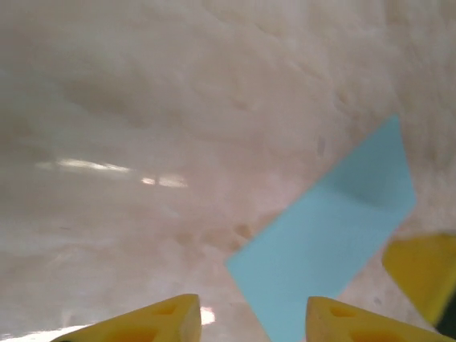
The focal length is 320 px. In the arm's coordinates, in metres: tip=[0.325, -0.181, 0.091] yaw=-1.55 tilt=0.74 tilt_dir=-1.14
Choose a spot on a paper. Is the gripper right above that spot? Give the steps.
Paper: at (329, 237)
Going straight down, the gripper lands at: (151, 242)
Offset right in the picture ≈ 0.132 m
Offset up in the picture ≈ -0.023 m
Picture right, in the arm's axes = (cos(yaw), sin(yaw)) = (cos(-1.55), sin(-1.55)) = (0.021, -1.000)
Picture up, in the arm's axes = (-sin(yaw), cos(yaw)) = (1.000, 0.021)
Move = offset right × picture right + offset up × picture up = 0.132 × (0.021, -1.000) + (-0.023) × (1.000, 0.021) = (-0.020, -0.132) m
Target = tip + move = (0.325, -0.181) + (-0.020, -0.132) = (0.305, -0.313) m
Length of the move = √((-0.020)² + (-0.132)²) = 0.134 m
Lined up (within 0.02 m)? 0.134 ≥ 0.02, so no
